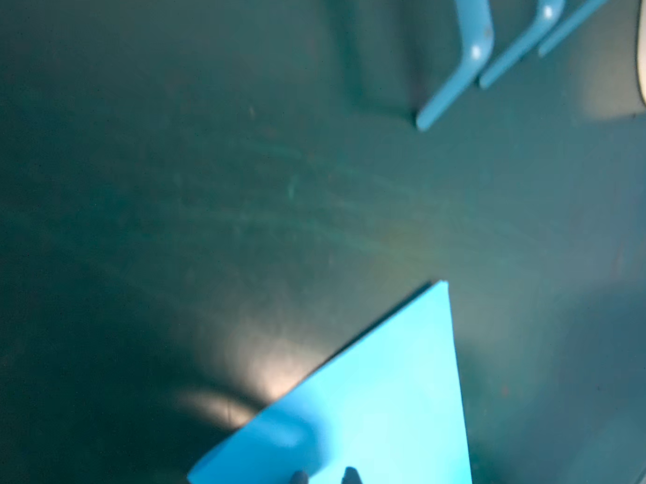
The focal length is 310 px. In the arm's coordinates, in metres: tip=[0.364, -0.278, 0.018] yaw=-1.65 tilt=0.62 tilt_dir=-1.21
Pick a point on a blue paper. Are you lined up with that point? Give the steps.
Blue paper: at (374, 414)
Spot straight below the gripper: (314, 459)
Offset right in the picture ≈ 0.024 m
Offset up in the picture ≈ 0.006 m
Picture right, in the arm's axes = (cos(yaw), sin(yaw)) = (cos(-1.65), sin(-1.65)) = (-0.079, -0.997)
Picture up, in the arm's axes = (-sin(yaw), cos(yaw)) = (0.997, -0.079)
Move = offset right * picture right + offset up * picture up = 0.024 * (-0.079, -0.997) + 0.006 * (0.997, -0.079) = (0.004, -0.024) m
Target = tip + move = (0.364, -0.278) + (0.004, -0.024) = (0.368, -0.302) m
Distance to move = sqrt(0.004^2 + (-0.024)^2) = 0.024 m
Lined up (within 0.02 m)? 0.024 >= 0.02, so no
